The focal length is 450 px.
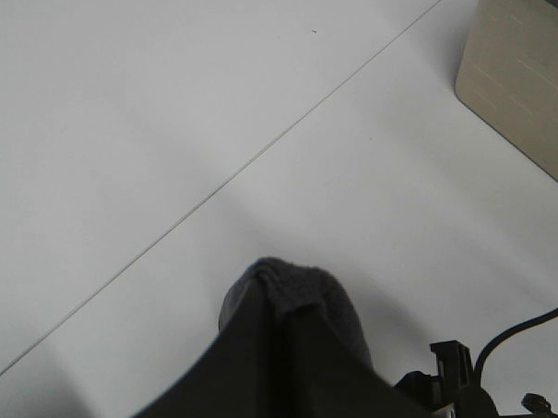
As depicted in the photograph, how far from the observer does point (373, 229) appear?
522 mm

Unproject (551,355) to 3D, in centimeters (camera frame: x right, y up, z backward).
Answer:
(26.1, -14.1, -45.0)

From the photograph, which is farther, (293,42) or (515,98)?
(293,42)

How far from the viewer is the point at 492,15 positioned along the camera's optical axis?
1.449ft

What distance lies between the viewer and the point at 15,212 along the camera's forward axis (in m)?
0.575

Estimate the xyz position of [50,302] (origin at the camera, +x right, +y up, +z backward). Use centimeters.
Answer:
(-25.9, -10.6, -52.1)

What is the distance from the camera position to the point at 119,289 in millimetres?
521

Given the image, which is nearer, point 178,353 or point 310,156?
point 178,353

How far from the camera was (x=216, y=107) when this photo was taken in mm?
617

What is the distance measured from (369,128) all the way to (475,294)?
23.2cm

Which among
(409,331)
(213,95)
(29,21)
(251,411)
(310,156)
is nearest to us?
(251,411)

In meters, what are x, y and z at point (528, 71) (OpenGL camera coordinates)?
(0.243, 0.135, -0.448)

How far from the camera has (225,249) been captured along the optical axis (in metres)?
0.530

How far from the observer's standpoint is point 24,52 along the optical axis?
696mm

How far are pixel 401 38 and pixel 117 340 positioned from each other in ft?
1.758

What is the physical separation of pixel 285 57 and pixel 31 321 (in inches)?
18.28

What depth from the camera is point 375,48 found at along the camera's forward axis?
0.635m

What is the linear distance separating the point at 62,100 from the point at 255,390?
0.679m

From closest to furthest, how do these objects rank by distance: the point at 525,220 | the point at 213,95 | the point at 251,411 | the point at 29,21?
the point at 251,411
the point at 525,220
the point at 213,95
the point at 29,21

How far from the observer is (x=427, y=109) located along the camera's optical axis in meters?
0.584

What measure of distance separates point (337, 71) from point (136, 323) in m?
0.412

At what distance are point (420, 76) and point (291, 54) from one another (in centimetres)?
17.9

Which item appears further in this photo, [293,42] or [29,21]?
[29,21]
